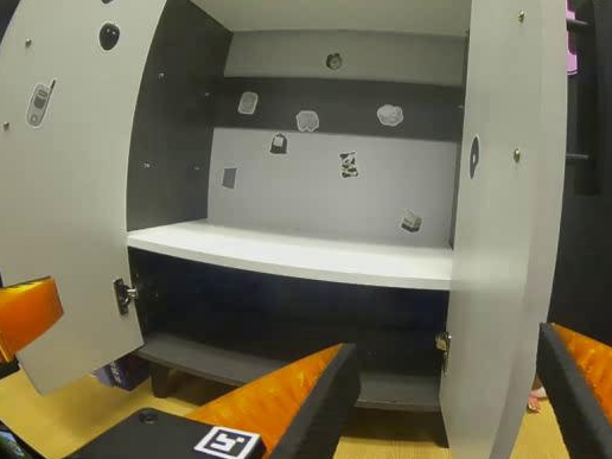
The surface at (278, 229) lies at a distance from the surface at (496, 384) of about 55 centimetres.
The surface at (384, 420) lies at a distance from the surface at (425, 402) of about 19 centimetres.
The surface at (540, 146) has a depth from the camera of 15 centimetres.
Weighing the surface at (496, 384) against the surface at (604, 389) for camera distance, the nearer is the surface at (604, 389).
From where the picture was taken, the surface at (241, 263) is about 43 centimetres away.
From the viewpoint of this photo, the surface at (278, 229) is 71 centimetres away.
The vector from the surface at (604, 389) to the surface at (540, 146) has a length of 13 centimetres.
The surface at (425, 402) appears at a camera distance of 44 centimetres.
